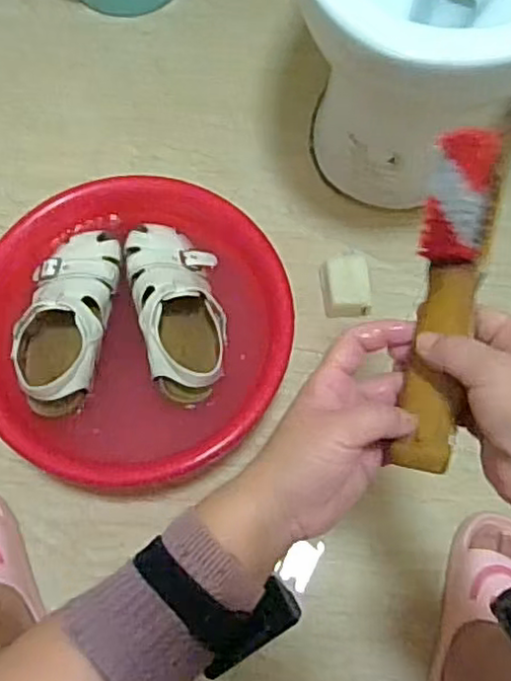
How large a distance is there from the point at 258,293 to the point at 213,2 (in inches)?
21.32

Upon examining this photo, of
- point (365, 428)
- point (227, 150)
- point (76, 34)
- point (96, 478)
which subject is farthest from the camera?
point (76, 34)

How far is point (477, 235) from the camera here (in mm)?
396

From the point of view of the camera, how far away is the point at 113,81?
1.019 meters

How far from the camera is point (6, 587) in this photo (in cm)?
69.0

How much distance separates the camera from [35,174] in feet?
3.127

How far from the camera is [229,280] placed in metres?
0.789

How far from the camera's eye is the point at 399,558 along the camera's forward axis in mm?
780

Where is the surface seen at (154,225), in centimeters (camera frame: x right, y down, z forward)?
(-12.6, -14.3, 81.0)

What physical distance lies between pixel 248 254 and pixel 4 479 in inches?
16.63

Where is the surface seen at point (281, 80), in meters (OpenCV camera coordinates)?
(0.039, -0.388, 0.976)

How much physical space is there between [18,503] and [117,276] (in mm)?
309

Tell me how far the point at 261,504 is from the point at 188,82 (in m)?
0.810

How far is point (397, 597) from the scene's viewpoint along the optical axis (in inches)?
29.92

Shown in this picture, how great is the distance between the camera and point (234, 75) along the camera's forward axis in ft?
3.266

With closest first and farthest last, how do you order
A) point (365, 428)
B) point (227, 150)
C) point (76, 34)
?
point (365, 428) < point (227, 150) < point (76, 34)

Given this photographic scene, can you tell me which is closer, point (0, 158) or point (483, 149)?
point (483, 149)

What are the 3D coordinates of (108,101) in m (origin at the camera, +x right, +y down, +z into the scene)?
(-0.229, -0.371, 1.009)

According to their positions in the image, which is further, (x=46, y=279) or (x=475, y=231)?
(x=46, y=279)

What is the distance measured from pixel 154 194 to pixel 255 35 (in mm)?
370

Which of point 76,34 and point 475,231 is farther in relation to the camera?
point 76,34

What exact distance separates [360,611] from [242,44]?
32.20 inches

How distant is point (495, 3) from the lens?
79.9 cm
